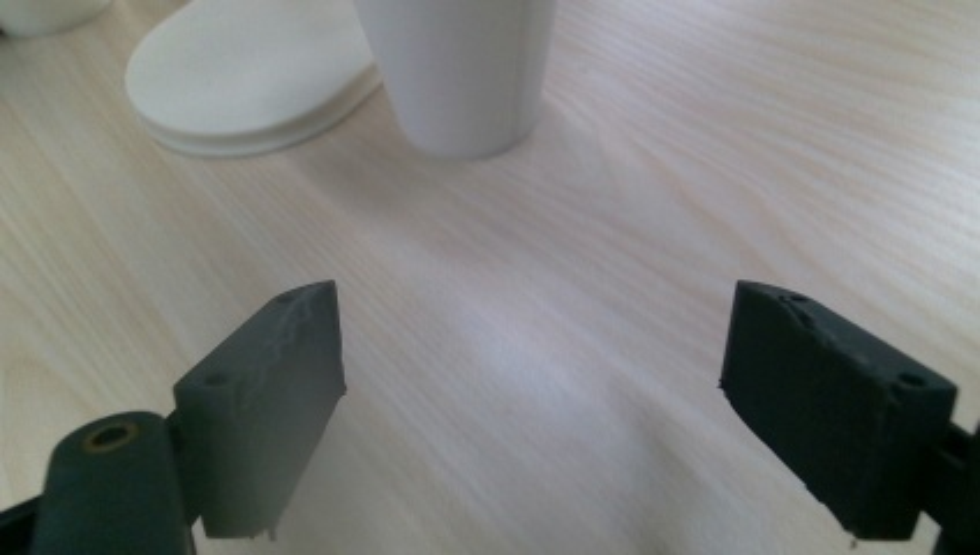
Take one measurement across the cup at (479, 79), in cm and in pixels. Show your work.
Physical size ~ 5.2 cm
Edges: (384, 79), (542, 79)
Size in the image = 542 - 384 = 158 px
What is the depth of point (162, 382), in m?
0.141
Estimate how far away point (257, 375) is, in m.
0.067
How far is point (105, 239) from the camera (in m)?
0.168
